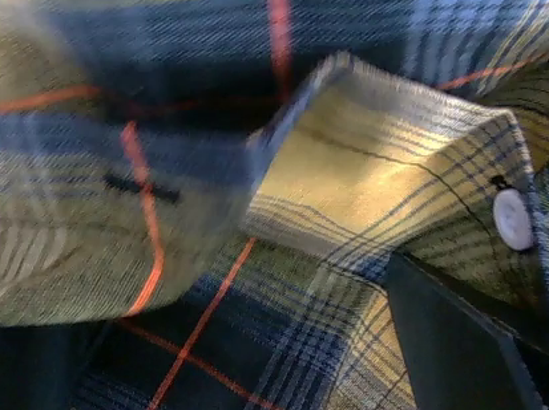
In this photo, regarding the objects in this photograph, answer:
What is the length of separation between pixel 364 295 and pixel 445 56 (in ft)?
0.201

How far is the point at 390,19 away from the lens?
0.082 metres

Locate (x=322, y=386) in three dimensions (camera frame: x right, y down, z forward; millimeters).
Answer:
(11, 42, 121)

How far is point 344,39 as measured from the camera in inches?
3.30

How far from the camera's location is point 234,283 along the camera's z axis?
12.5 centimetres

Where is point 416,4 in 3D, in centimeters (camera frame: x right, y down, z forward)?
(2.2, -3.1, 8.0)

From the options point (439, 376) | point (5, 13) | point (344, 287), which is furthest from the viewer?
point (344, 287)

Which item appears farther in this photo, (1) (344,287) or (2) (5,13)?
(1) (344,287)

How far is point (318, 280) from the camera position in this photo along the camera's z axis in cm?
12.6

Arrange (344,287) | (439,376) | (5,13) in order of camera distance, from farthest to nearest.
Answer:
(344,287), (439,376), (5,13)

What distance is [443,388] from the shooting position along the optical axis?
103 millimetres

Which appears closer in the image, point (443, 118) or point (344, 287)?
point (443, 118)

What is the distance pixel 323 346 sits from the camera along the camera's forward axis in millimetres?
123

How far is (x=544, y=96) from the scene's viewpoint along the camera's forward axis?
0.336 feet

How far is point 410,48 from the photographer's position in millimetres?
85

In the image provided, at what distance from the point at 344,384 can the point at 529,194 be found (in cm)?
5.9

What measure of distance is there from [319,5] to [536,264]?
6.2 cm

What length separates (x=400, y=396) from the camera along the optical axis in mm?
125

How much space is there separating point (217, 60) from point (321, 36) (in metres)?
0.017

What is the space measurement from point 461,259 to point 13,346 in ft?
0.287

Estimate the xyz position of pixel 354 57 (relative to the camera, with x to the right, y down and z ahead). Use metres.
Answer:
(0.013, -0.024, 0.086)
